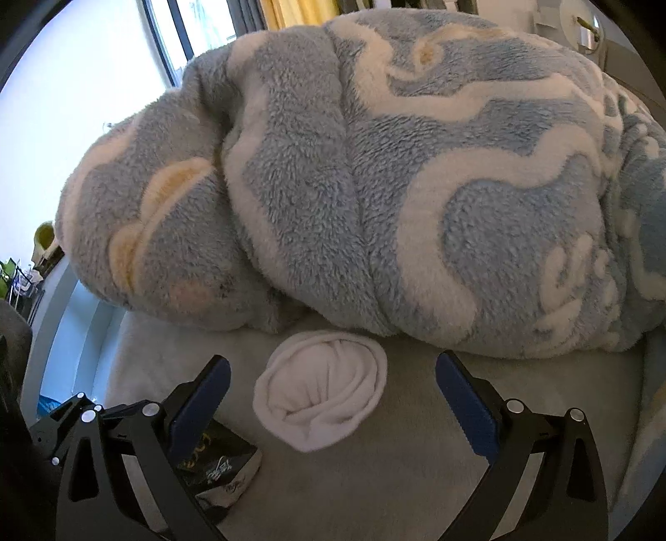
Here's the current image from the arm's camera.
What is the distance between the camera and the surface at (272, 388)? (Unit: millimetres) 117 mm
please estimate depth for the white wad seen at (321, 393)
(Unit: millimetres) 115 mm
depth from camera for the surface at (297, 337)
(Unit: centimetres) 13.3 cm
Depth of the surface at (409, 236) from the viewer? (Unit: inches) 3.7 in
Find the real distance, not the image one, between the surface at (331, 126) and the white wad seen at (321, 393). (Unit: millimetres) 126 mm
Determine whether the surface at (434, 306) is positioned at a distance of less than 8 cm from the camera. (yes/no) No
